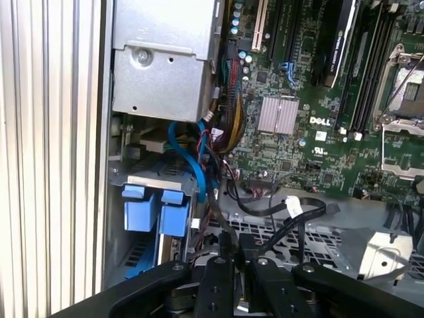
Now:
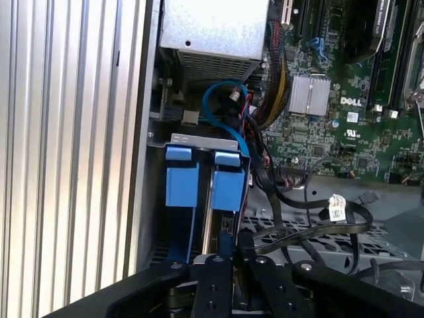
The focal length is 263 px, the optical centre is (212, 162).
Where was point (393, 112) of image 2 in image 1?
[357, 135]
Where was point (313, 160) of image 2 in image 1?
[281, 174]
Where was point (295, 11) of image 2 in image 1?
[267, 36]
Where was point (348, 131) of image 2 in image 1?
[316, 148]
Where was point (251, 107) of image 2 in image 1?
[217, 131]
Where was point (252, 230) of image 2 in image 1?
[218, 235]
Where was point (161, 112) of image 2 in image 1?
[121, 154]
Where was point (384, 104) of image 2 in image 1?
[347, 128]
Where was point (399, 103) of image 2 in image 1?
[368, 123]
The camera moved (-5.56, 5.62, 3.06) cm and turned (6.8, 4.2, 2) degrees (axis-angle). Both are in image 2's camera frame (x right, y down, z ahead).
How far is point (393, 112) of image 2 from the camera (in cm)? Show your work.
In image 1: (357, 135)
Lens distortion: small
With the camera's turn undone = (357, 135) rotated by (-6.8, -4.2, -2) degrees = (332, 162)
Shift in x = 332 − 393 = -61 px
Pixels from centre = 332 − 212 = 120 px
Depth = (focal length × move right − pixels from centre × move ahead) ÷ shift = (263 × (-5.56) − 120 × 3.06) ÷ (-61) = (-1462.28 − 367.2) ÷ (-61) = -1829.48 ÷ (-61) = 30.0 cm
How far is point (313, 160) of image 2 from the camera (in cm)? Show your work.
In image 1: (281, 174)
Lens distortion: small
With the camera's turn undone = (281, 174) rotated by (-6.8, -4.2, -2) degrees = (262, 203)
Shift in x = 262 − 313 = -51 px
Pixels from centre = 262 − 212 = 50 px
Depth = (focal length × move right − pixels from centre × move ahead) ÷ shift = (263 × (-5.56) − 50 × 3.06) ÷ (-51) = (-1462.28 − 153) ÷ (-51) = -1615.28 ÷ (-51) = 31.7 cm
